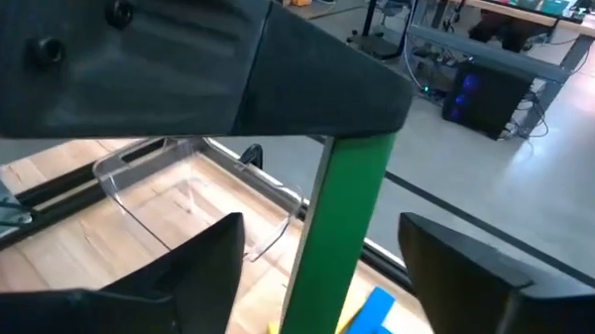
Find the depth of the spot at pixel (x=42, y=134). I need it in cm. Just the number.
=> 5.6
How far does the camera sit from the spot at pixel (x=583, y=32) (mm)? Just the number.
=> 1807
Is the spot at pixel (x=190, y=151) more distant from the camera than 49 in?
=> No
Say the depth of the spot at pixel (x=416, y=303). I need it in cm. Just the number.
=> 43.5
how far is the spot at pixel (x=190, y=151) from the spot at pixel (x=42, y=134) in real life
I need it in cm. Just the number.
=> 58.9
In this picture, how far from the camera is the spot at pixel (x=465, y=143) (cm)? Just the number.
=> 251.9
